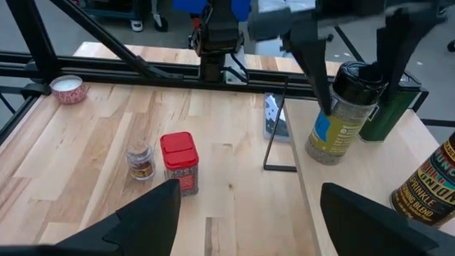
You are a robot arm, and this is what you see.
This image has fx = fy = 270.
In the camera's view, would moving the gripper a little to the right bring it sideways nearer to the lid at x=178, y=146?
no
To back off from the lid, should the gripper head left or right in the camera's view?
right
